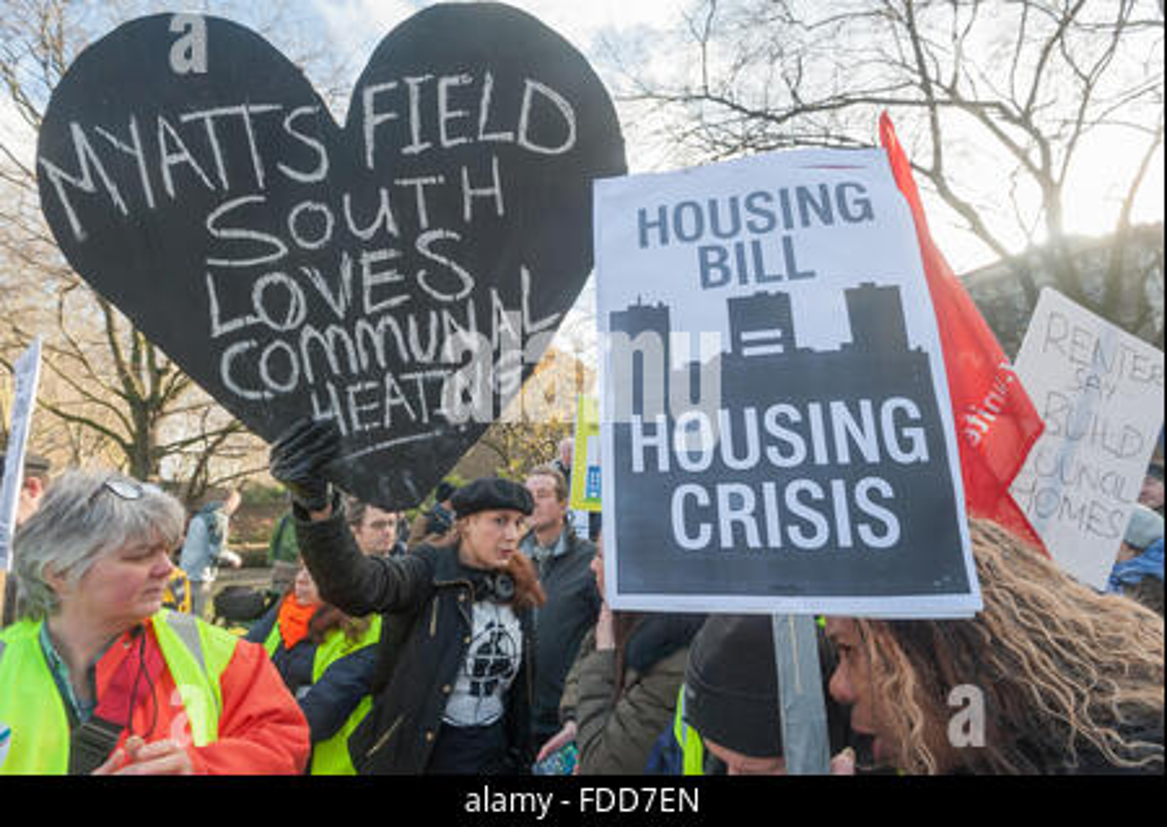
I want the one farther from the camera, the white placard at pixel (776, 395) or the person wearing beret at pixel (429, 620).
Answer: the person wearing beret
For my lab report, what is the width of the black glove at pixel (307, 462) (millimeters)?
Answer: ~109 mm
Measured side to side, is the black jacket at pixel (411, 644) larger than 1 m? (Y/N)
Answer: N
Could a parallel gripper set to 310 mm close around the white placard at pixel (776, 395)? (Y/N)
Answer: N
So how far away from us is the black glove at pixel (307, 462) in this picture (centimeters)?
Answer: ~153.0 cm
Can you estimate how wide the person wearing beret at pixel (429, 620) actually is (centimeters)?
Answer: ~36.1 cm
